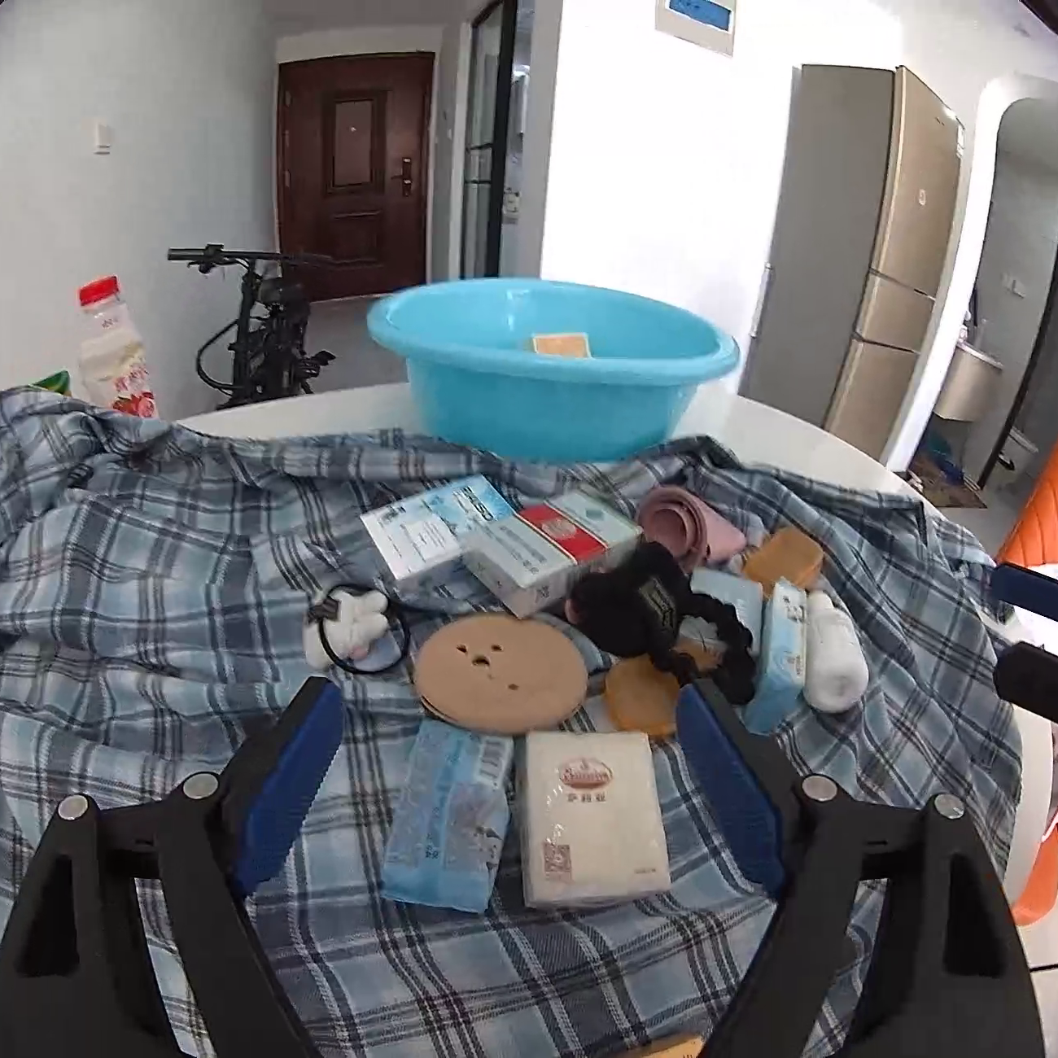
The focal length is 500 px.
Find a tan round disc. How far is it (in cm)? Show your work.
Position in the image: (494, 674)
Edge pixels: (415, 665), (586, 683)
Span in the image = √((586 − 415)² + (683 − 665)²) = 172 px
Physical span ≈ 8.0 cm
Distance from the camera = focal length × physical span ÷ span in the image = 500 × 8.0 ÷ 172 = 23.3 cm
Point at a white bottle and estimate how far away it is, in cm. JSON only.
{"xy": [833, 652], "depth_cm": 21.7}
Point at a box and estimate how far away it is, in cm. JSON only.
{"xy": [531, 556], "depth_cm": 25.5}
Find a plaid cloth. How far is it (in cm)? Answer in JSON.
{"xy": [92, 589], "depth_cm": 20.7}
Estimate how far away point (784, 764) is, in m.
0.075
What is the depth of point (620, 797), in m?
0.186
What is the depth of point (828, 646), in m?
0.222
